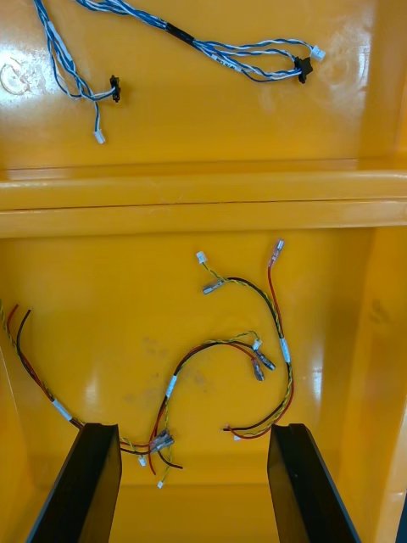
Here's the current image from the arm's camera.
How far does the spot at x=105, y=38 lie from the point of view of this shot, in m? A rough figure will do.

I'd estimate 0.21 m.

How far is the spot at x=349, y=31 from me, looking through this camera, in m? A rough figure will do.

0.21 m from the camera.

Please report the distance between the lens and the spot at x=162, y=441. I need it in m. A rough figure will do.

The camera is 0.30 m from the spot at x=162, y=441.

How far is the spot at x=361, y=83 from where the picture was taken, in m? A rough figure will do.

About 0.22 m from the camera.

I need to know which of the spot at x=329, y=413 and the spot at x=131, y=74 is farther from the camera.

Probably the spot at x=329, y=413.

Find the depth of the spot at x=70, y=43. I need it in m. A rough figure will do.

Approximately 0.21 m.

What's the spatial distance between the spot at x=70, y=43 and the spot at x=361, y=83, in m? A rough figure will do.

It's about 0.19 m.

If you stretched a string from the spot at x=329, y=413 straight to the spot at x=162, y=441, how long would it be, in m? A rough figure will do.

Around 0.16 m.

